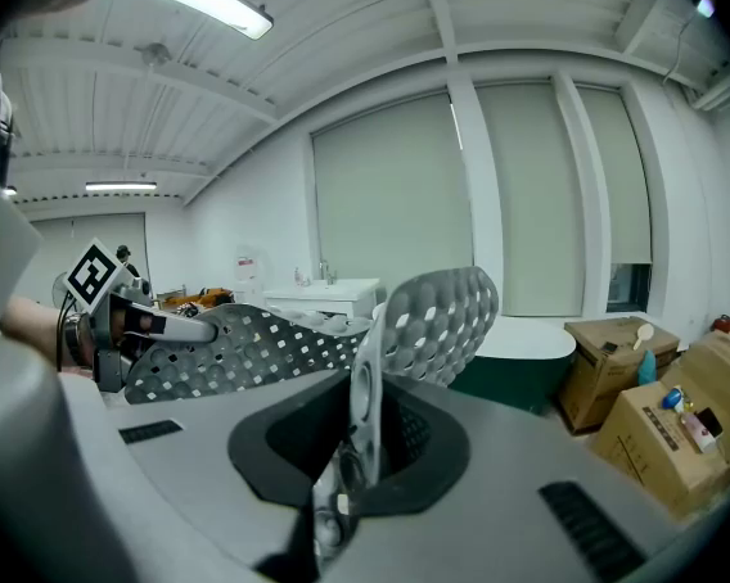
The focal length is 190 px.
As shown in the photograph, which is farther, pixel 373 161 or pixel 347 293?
pixel 373 161

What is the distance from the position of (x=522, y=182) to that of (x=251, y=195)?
3.05m

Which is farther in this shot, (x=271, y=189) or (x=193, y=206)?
(x=193, y=206)

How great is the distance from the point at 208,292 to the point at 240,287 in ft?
5.34

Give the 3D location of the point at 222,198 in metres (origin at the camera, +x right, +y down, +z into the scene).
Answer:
(-2.362, -1.511, 2.571)

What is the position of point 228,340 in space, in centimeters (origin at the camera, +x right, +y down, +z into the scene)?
(-17.5, 6.6, 21.7)

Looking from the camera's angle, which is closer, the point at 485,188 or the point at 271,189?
the point at 485,188

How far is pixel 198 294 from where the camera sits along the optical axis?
347.5 centimetres

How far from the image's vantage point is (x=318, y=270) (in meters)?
2.09

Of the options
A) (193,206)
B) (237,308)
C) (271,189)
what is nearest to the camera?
(237,308)

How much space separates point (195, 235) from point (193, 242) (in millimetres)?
239

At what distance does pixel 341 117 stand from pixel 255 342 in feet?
7.75

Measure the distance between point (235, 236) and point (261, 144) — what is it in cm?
139.7

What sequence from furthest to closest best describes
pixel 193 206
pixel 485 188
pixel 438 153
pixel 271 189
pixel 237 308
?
pixel 193 206 → pixel 271 189 → pixel 438 153 → pixel 485 188 → pixel 237 308

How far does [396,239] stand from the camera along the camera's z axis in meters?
1.73

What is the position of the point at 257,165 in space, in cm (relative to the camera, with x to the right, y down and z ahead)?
(-144.6, -168.3, 209.5)

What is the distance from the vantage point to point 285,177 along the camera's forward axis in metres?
1.93

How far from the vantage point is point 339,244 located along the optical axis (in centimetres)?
198.8

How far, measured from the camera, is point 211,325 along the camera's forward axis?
0.20m

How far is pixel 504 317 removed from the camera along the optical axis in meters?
1.28

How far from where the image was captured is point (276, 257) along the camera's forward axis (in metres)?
2.23

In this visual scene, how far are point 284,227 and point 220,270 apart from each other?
6.179 ft

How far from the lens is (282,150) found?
6.165 ft
